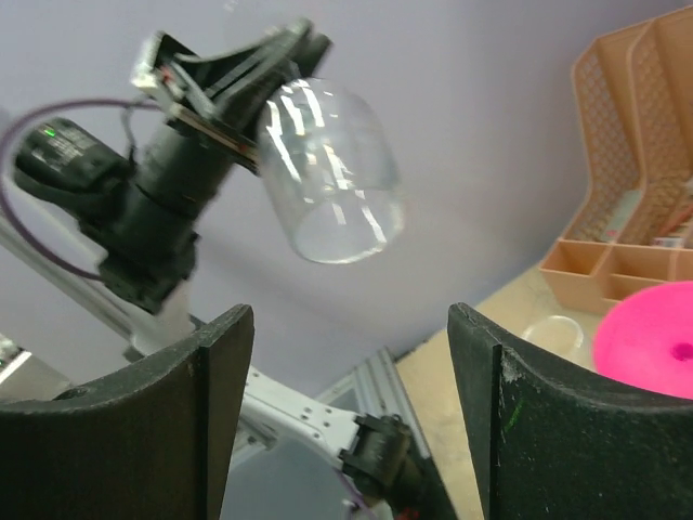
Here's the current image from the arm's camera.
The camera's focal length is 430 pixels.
How far off is the point at 357,361 from whoever took this picture? Use m. Return JSON. Answer: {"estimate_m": 0.873}
Range to the point at 115,86? Use m. Return JSON. Answer: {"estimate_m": 0.626}
Is the point at 388,405 nearer to the point the photo was taken from than the point at 417,483? Return JSON. Answer: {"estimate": false}
Distance between the point at 115,86 and the point at 388,405 please
Use m. Return JSON. Answer: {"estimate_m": 0.670}
What depth does the camera see the point at 309,248 at? Use m. Return JSON. Answer: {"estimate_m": 0.205}
